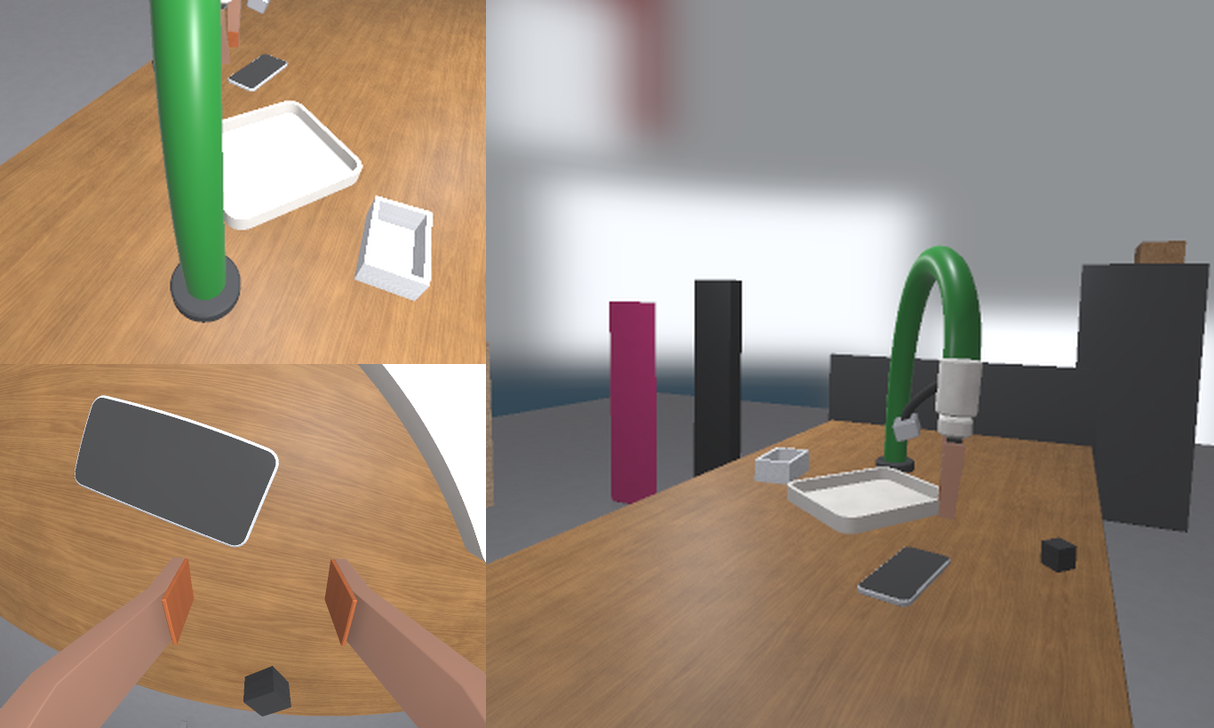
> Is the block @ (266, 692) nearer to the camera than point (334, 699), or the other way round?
The block @ (266, 692).
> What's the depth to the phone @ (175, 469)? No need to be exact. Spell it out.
One hundred sixty-six millimetres.
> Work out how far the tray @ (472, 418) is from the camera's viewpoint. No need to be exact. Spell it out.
One hundred thirty-two millimetres.
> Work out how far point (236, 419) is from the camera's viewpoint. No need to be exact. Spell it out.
One hundred fifty-nine millimetres.
